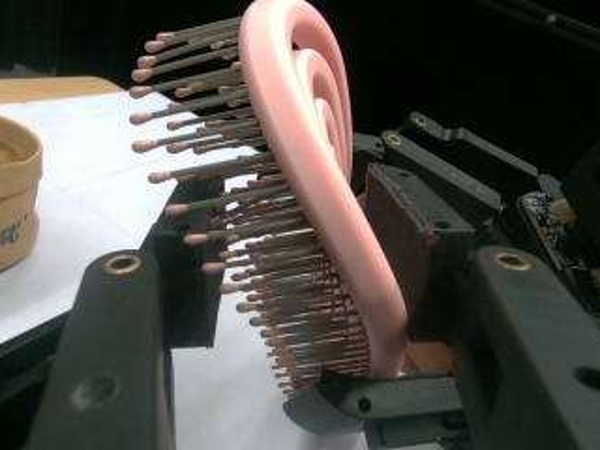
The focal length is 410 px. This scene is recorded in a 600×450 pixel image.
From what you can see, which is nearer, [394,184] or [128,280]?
[128,280]

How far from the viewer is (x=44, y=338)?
0.211 ft

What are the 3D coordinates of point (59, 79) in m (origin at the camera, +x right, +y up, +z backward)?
(-0.332, 0.200, -0.537)

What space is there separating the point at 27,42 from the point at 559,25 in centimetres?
228.4

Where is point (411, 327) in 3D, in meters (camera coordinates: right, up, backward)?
(0.022, -0.020, -0.081)

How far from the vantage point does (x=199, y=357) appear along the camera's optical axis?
0.825 ft

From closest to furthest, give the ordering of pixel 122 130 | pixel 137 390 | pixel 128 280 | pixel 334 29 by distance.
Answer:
pixel 137 390 → pixel 128 280 → pixel 122 130 → pixel 334 29

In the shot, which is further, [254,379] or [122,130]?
[122,130]

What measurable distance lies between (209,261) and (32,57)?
257.9 centimetres

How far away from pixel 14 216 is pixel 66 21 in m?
1.335

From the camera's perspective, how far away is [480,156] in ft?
0.533

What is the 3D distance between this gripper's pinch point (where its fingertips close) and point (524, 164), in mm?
109

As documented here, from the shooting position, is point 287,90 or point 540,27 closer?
point 287,90

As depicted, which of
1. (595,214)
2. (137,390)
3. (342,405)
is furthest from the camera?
(595,214)

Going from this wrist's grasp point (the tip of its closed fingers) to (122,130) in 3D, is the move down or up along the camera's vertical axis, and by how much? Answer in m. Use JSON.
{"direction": "up", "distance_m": 0.105}

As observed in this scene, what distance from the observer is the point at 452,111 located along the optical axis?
3.484ft

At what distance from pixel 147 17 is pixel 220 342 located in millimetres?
1355

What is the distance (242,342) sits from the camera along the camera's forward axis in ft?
0.910

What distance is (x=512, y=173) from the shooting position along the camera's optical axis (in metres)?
0.163

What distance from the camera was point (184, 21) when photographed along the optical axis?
1.309 m

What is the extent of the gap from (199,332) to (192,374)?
17.8cm

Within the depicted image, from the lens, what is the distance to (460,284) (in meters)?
0.074

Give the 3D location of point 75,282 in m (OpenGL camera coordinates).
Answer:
(-0.148, -0.038, -0.258)

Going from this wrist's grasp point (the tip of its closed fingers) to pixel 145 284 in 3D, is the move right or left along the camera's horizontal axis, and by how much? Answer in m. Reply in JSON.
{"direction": "left", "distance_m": 0.024}

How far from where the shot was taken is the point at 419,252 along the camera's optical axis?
0.077 meters

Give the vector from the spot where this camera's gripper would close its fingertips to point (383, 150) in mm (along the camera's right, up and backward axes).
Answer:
(33, 23, -44)

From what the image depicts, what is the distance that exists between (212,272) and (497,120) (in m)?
1.101
